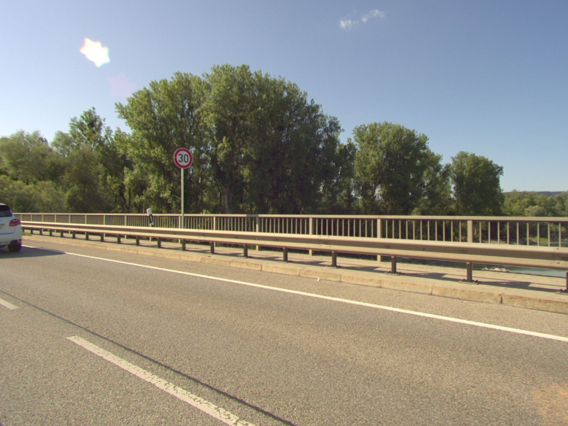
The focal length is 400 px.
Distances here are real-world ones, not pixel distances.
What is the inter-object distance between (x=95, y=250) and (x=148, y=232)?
300 centimetres

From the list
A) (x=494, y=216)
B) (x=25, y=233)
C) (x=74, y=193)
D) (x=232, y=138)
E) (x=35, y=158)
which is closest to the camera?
(x=494, y=216)

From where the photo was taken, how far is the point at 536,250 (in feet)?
18.2

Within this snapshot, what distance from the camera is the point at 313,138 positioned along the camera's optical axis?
79229 mm

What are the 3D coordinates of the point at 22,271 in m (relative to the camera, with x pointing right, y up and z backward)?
(-6.26, -1.35, -9.61)

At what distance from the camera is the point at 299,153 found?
78517mm

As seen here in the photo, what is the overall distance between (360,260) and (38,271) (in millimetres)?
7604

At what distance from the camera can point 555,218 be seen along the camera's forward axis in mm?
6620

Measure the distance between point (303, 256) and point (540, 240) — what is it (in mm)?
5086

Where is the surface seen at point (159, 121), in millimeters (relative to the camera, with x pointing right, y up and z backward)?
(-22752, 16243, -72556)

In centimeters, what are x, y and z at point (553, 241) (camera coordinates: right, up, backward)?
(453, -46, -673)

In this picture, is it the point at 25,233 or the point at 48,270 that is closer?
the point at 48,270

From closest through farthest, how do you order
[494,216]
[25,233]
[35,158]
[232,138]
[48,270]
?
[494,216]
[48,270]
[25,233]
[35,158]
[232,138]

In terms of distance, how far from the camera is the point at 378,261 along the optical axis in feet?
28.7

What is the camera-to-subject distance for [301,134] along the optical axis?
73345 mm

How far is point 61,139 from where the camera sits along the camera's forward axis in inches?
2434

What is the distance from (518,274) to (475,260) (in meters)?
1.61

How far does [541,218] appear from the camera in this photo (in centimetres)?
677

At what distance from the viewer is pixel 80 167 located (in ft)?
202

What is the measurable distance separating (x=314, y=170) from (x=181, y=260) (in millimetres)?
68997

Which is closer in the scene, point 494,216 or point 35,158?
point 494,216

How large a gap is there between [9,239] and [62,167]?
2159 inches

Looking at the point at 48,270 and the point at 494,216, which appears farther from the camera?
the point at 48,270
